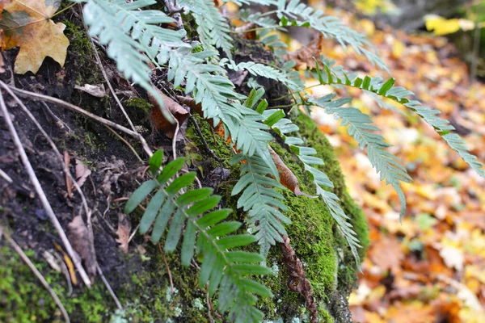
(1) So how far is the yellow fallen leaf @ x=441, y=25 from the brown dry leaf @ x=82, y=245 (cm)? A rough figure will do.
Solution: Close to 146 centimetres.
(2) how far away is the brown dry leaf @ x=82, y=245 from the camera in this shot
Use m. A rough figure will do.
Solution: 0.40 metres, roughly.
